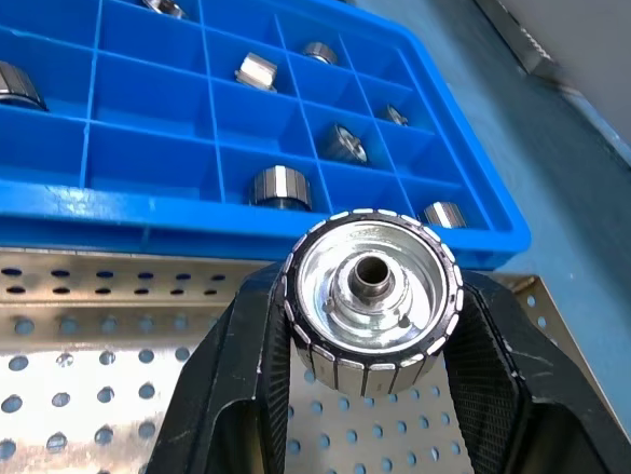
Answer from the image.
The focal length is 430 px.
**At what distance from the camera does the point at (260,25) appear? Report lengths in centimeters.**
Approximately 29.9 cm.

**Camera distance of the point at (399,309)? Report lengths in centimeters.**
The camera is 7.9 cm from the point at (399,309).

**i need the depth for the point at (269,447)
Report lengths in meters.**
It's roughly 0.063 m from the lens.

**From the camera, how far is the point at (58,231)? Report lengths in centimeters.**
It's about 13.9 cm away.

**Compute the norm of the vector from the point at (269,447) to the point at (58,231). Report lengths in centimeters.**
Looks like 11.4 cm.

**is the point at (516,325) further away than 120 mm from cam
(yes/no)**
no

